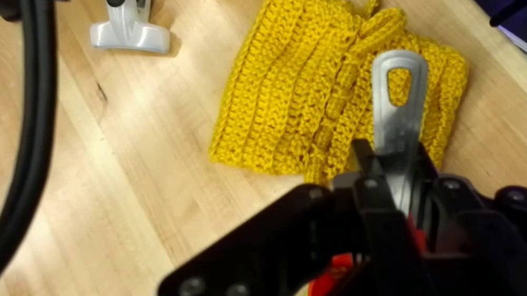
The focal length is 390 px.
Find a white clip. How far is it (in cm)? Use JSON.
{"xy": [129, 27], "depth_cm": 38.2}
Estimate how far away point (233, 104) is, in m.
0.334
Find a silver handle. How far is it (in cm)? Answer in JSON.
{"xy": [400, 122], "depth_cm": 15.7}
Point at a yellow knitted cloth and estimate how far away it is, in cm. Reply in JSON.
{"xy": [294, 93], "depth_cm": 31.2}
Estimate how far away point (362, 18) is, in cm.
33.7
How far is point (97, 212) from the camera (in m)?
0.397
